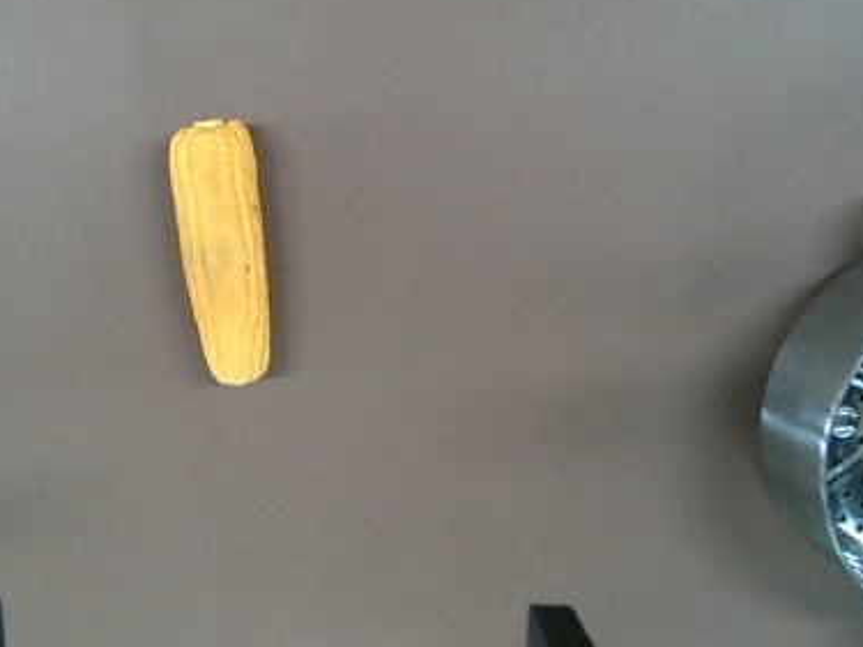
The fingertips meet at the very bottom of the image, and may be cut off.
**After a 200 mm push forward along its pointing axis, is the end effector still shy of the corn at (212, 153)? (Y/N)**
Y.

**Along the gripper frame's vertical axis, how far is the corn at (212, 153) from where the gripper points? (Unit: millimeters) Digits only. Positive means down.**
-103

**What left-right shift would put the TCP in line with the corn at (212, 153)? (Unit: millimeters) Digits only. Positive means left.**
53

